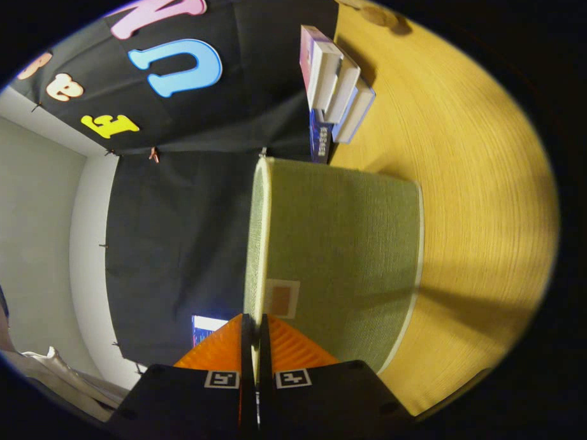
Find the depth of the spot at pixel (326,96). 292 millimeters.
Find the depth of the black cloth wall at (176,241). 1029 millimeters.
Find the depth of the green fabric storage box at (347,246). 150 millimeters.
